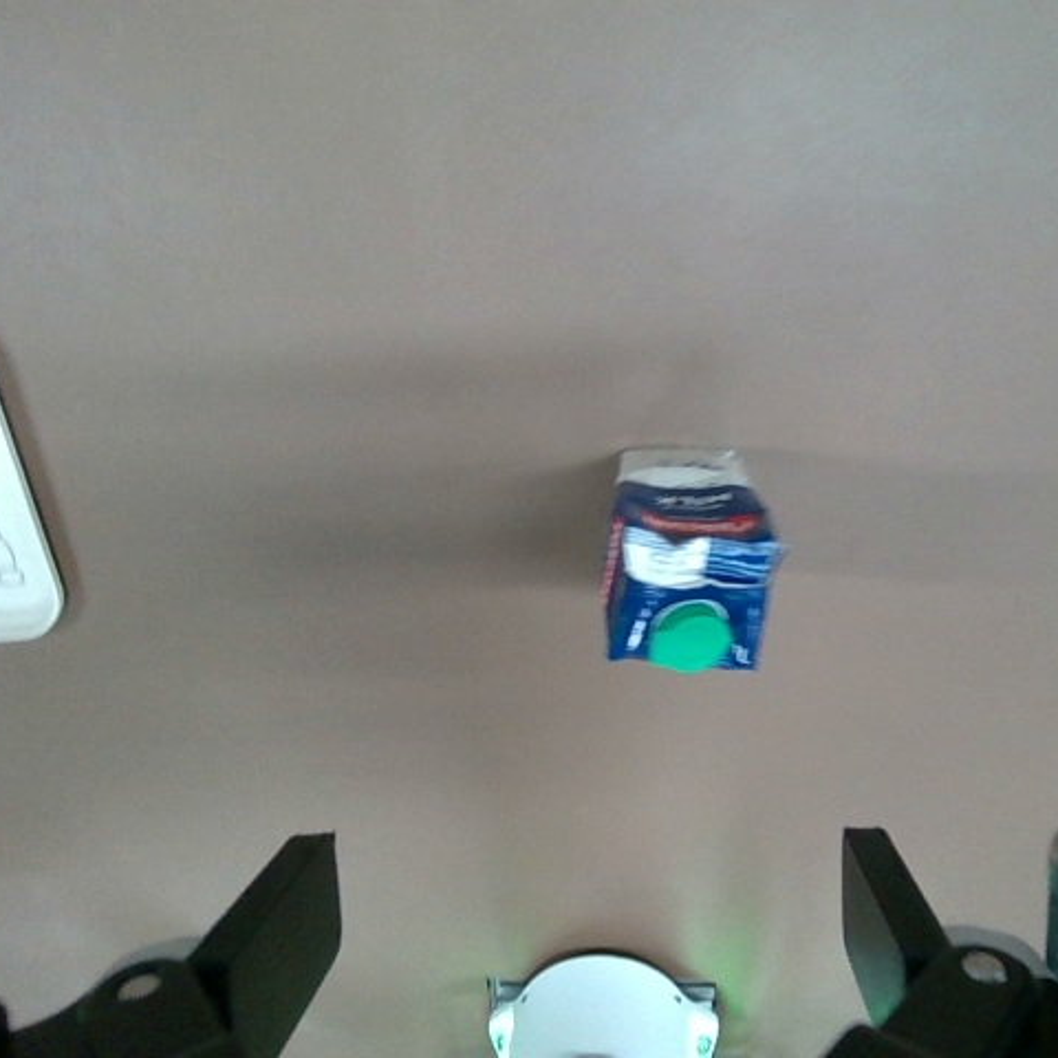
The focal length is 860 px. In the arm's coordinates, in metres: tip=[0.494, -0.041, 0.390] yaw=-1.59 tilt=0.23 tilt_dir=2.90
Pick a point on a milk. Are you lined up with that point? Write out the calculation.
Milk: pixel (691, 587)
Where the gripper would land: (654, 421)
Gap right in the image: about 0.021 m
Gap up in the image: about -0.026 m
Image right, in the arm's axes = (cos(yaw), sin(yaw)) = (cos(-1.59), sin(-1.59)) = (-0.019, -1.000)
Image up, in the arm's axes = (-sin(yaw), cos(yaw)) = (1.000, -0.019)
Move = gap right * image right + gap up * image up = 0.021 * (-0.019, -1.000) + (-0.026) * (1.000, -0.019) = (-0.026, -0.021) m
New position = tip + move = (0.494, -0.041) + (-0.026, -0.021) = (0.468, -0.062) m
Length of the move = sqrt((-0.026)^2 + (-0.021)^2) = 0.033 m
Lined up (within 0.02 m)? 0.033 >= 0.02, so no
